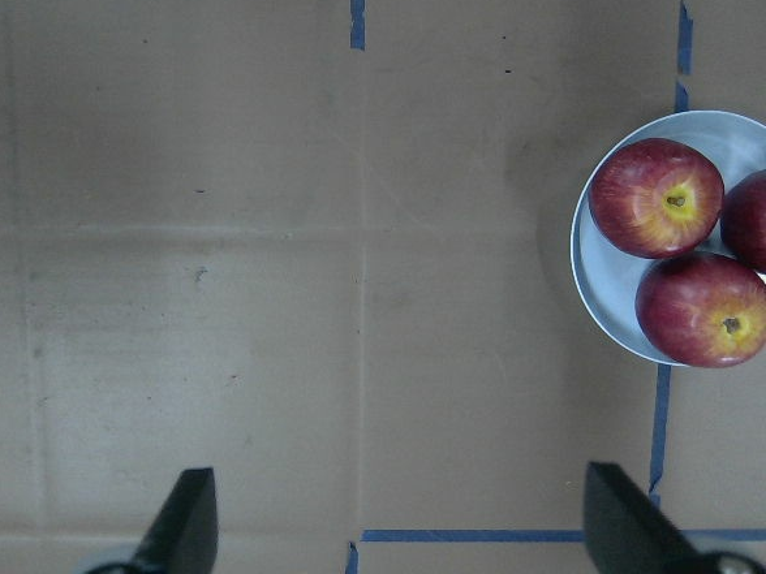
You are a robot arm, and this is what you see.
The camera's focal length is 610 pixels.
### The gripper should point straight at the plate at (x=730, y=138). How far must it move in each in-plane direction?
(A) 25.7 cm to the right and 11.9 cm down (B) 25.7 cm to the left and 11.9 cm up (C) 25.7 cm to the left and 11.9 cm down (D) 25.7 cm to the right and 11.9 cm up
(D) 25.7 cm to the right and 11.9 cm up

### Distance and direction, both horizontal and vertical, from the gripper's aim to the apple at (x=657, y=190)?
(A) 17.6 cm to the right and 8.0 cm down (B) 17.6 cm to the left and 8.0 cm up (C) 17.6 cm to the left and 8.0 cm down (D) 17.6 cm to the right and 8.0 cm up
(D) 17.6 cm to the right and 8.0 cm up

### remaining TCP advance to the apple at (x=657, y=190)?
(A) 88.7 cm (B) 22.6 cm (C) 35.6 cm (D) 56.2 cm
(B) 22.6 cm

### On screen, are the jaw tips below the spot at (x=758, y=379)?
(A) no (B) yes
(B) yes

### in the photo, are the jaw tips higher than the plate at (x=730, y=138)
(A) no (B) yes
(A) no

